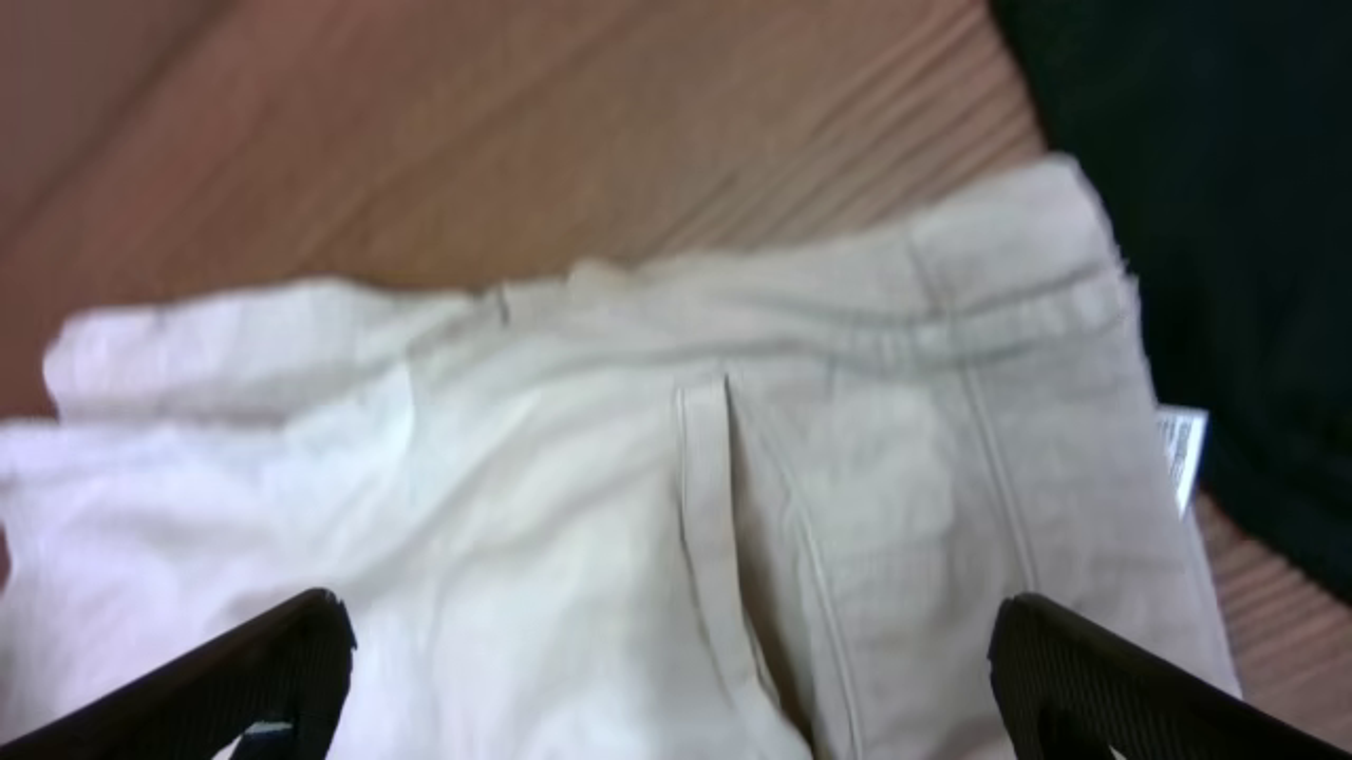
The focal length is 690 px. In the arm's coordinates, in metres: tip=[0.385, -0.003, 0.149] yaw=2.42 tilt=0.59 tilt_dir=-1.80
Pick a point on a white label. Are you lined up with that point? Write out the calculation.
White label: at (1179, 421)
Spot straight below the gripper: (802, 514)
Error right in the picture ≈ 0.112 m
Error up in the picture ≈ 0.033 m
Picture right, in the arm's axes = (cos(yaw), sin(yaw)) = (cos(2.42), sin(2.42)) = (-0.751, 0.661)
Picture up, in the arm's axes = (-sin(yaw), cos(yaw)) = (-0.661, -0.751)
Move = error right * picture right + error up * picture up = 0.112 * (-0.751, 0.661) + 0.033 * (-0.661, -0.751) = (-0.106, 0.049) m
New position = tip + move = (0.385, -0.003) + (-0.106, 0.049) = (0.279, 0.046) m
Length of the move = sqrt((-0.106)^2 + 0.049^2) = 0.117 m
Lined up (within 0.02 m)? 0.117 >= 0.02, so no
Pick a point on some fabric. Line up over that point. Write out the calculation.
Fabric: at (672, 492)
Spot straight below the gripper: (802, 514)
Error right in the picture ≈ -0.049 m
Error up in the picture ≈ 0.006 m
Picture right, in the arm's axes = (cos(yaw), sin(yaw)) = (cos(2.42), sin(2.42)) = (-0.751, 0.661)
Picture up, in the arm's axes = (-sin(yaw), cos(yaw)) = (-0.661, -0.751)
Move = error right * picture right + error up * picture up = -0.049 * (-0.751, 0.661) + 0.006 * (-0.661, -0.751) = (0.033, -0.037) m
New position = tip + move = (0.385, -0.003) + (0.033, -0.037) = (0.418, -0.040) m
Length of the move = sqrt(0.033^2 + (-0.037)^2) = 0.050 m
Lined up already (within 0.02 m)? 0.050 >= 0.02, so no
